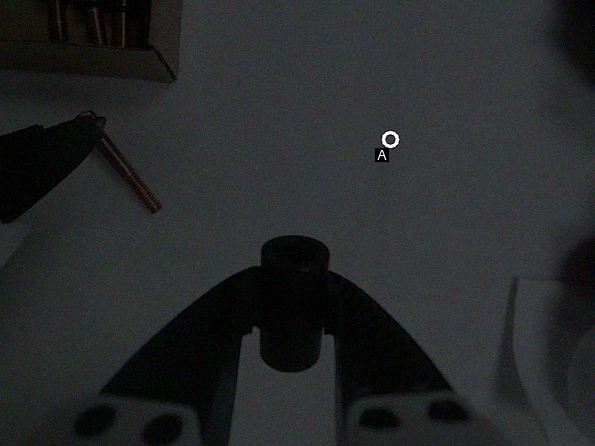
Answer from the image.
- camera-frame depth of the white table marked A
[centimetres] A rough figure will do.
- 28 cm
